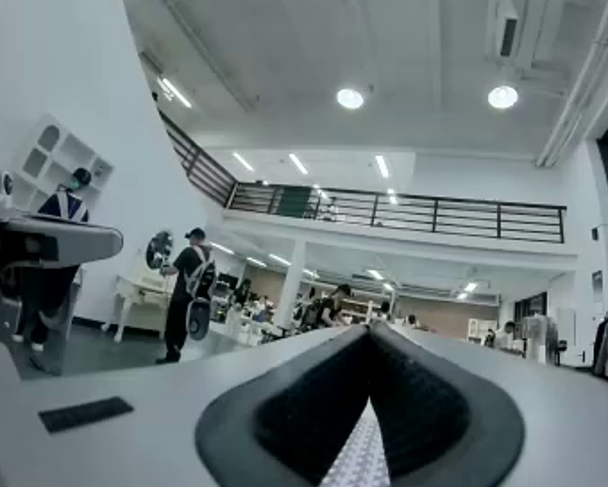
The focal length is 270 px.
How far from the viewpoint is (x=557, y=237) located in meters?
3.86

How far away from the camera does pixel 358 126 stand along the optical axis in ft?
19.11

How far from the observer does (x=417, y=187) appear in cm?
543.0

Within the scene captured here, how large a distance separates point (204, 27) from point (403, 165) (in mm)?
5511

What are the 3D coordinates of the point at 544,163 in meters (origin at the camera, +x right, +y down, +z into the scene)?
(5.079, -1.539, 4.130)

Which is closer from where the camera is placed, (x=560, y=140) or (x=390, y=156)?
(x=560, y=140)

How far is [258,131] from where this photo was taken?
697.9cm

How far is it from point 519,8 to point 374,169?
4.59 metres

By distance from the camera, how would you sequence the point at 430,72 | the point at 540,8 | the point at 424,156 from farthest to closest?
the point at 424,156, the point at 430,72, the point at 540,8

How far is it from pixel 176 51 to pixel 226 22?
1.78 m

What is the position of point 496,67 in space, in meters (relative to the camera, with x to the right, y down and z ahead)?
(3.254, -3.022, 3.253)

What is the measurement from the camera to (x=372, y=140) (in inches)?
233.09

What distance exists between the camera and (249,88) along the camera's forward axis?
604.4 centimetres

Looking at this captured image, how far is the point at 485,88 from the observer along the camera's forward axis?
147.17 inches

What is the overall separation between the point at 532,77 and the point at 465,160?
91.59 inches

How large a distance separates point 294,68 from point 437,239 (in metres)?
4.64

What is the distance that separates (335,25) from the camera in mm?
3841

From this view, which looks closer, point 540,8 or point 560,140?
point 540,8

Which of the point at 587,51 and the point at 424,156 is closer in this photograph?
the point at 587,51

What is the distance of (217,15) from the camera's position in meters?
4.30

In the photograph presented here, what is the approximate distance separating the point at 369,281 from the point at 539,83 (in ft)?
18.76

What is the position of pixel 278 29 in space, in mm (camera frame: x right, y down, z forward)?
(-704, -4022, 4283)

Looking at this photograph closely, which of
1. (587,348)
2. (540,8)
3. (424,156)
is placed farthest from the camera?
(424,156)
